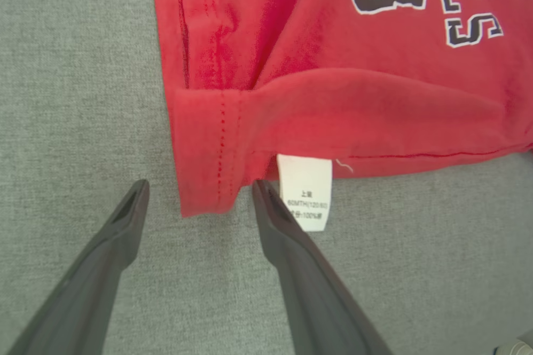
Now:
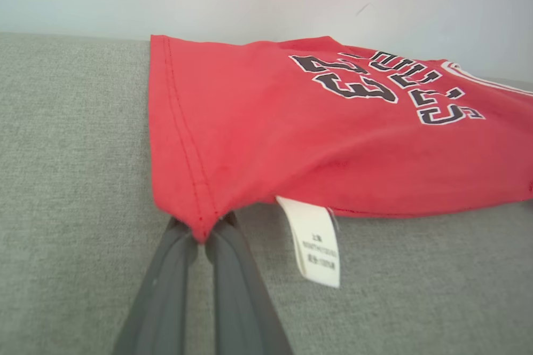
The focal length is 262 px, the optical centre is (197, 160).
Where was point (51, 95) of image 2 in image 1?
out of view
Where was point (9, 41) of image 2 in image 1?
out of view
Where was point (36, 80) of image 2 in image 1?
out of view
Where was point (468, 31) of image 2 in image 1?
out of view
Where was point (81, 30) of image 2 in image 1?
out of view
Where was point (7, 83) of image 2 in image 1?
out of view
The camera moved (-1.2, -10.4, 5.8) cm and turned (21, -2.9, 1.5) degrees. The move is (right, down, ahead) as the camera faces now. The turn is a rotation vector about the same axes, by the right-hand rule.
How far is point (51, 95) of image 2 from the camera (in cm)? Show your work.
Same point in image 1: out of view, so can't triangulate
Estimated depth: about 17.8 cm
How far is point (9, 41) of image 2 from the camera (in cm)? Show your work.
Same point in image 1: out of view, so can't triangulate
Estimated depth: about 22.5 cm
